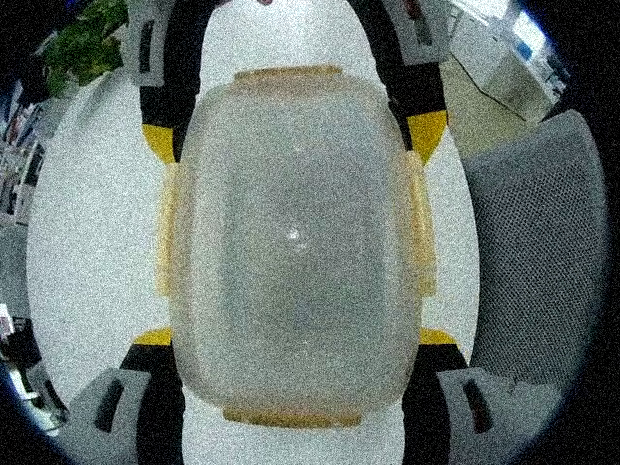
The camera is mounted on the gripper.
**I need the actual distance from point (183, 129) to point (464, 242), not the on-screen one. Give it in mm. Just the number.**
222

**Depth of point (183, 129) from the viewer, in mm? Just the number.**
84

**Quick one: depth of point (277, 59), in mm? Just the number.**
180

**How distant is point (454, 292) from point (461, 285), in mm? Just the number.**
10

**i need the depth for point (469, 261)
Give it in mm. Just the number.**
138

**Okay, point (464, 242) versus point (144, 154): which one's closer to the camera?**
point (464, 242)

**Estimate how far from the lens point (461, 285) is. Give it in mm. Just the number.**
135

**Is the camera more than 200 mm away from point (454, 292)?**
No.

